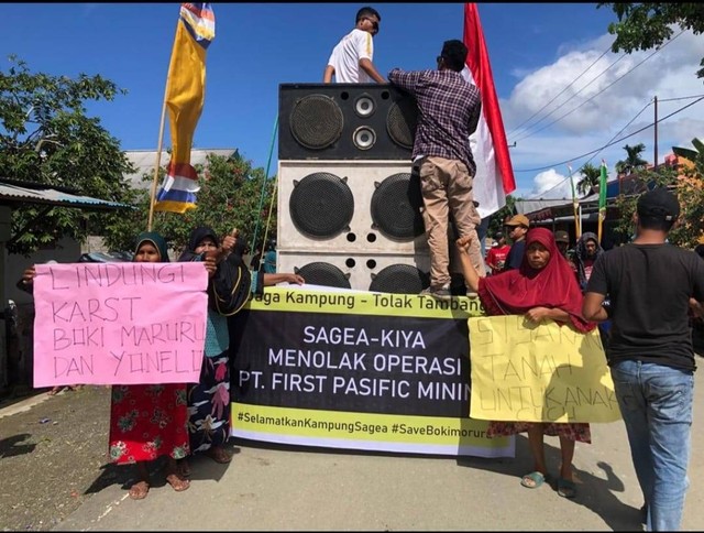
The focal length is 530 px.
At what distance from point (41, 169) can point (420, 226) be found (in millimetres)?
7476

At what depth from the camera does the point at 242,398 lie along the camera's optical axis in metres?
3.79

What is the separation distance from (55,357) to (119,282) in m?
0.56

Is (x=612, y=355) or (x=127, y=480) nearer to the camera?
(x=612, y=355)

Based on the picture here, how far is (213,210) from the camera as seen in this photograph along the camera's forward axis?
671 inches

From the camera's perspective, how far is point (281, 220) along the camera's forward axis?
14.5ft

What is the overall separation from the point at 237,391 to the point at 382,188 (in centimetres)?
190

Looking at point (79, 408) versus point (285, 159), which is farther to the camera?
point (79, 408)

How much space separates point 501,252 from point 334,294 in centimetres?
707

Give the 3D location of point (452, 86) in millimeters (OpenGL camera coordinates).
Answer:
(741, 1324, -3924)

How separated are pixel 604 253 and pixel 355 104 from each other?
2413 millimetres

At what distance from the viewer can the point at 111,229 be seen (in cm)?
991

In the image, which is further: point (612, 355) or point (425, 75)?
point (425, 75)

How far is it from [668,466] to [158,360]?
273cm

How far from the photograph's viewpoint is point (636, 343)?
2607 mm

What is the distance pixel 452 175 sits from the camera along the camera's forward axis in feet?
12.7

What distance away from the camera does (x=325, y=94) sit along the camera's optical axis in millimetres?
4352

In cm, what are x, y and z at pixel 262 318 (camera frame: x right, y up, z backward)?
(-63, -37, -376)

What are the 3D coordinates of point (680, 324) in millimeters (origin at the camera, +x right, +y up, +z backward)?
(1583, -278, -2570)

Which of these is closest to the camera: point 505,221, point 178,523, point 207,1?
point 178,523

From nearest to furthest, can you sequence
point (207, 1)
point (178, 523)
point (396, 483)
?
point (178, 523)
point (396, 483)
point (207, 1)

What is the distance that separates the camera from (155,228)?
635 inches

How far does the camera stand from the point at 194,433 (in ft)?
11.0
